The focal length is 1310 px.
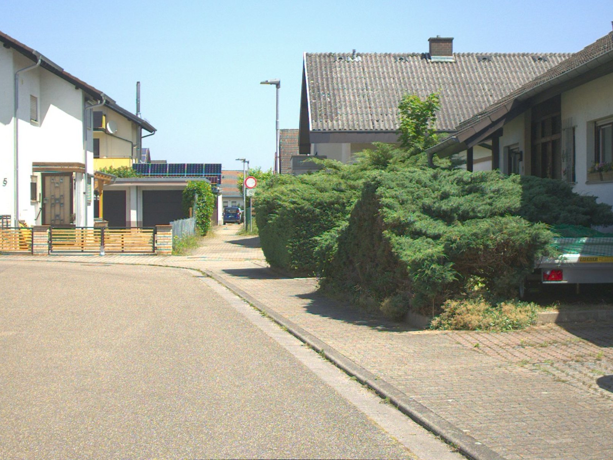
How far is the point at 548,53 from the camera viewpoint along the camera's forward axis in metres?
49.8

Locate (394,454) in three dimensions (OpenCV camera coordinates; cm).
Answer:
(56, 142, 838)

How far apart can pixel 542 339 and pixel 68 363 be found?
528 cm

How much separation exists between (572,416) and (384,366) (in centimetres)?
335

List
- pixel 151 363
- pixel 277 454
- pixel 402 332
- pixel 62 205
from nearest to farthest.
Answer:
pixel 277 454 < pixel 151 363 < pixel 402 332 < pixel 62 205

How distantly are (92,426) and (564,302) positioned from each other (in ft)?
32.7

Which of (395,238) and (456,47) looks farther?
(456,47)

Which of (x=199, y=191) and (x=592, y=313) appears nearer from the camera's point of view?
(x=592, y=313)

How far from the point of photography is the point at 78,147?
157 feet

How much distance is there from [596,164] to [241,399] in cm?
1268

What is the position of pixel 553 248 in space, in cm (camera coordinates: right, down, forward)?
(293, 21, 1566)

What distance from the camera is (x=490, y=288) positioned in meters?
17.6

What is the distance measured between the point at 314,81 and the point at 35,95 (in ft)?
39.9

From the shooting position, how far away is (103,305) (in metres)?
19.8

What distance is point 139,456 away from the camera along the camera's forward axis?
8.09m

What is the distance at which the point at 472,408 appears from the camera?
991 centimetres

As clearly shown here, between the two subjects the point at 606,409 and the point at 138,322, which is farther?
the point at 138,322

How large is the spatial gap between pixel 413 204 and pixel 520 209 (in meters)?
1.60

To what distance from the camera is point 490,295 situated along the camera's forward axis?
15848 millimetres

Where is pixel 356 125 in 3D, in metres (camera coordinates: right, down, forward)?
(1.70, -3.49, 44.28)

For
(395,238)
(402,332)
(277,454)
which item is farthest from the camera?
(395,238)

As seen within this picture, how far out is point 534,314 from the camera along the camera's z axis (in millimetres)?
15736

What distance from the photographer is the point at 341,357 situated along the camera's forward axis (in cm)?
1333
